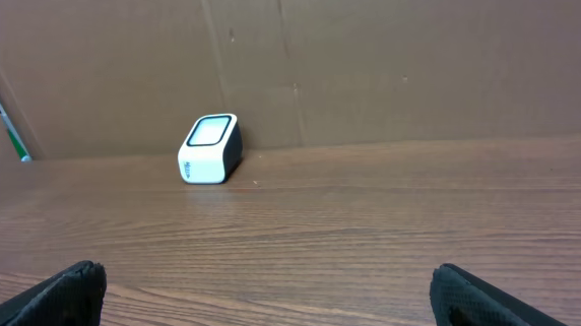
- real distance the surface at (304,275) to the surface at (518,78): 0.45 m
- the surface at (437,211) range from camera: 0.41 m
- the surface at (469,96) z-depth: 0.54 m
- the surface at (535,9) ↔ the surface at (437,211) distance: 0.32 m
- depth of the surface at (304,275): 0.35 m
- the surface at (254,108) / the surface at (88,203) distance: 0.35 m
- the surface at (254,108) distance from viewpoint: 0.65 m
